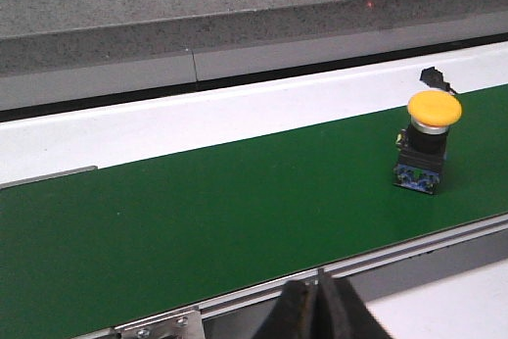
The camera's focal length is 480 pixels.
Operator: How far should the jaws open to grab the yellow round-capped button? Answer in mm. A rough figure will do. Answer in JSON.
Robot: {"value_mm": 37}
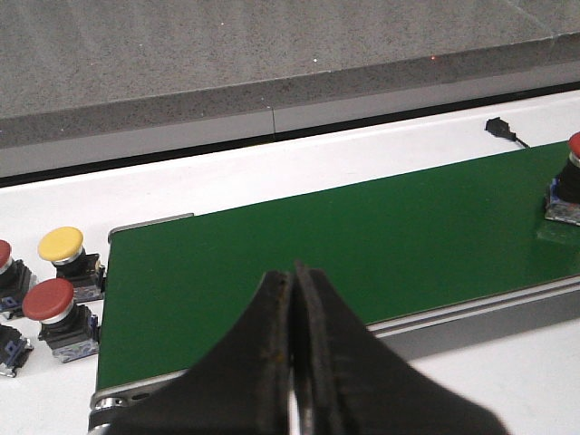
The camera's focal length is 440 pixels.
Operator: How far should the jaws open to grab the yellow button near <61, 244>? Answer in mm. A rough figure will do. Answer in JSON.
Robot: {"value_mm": 37}
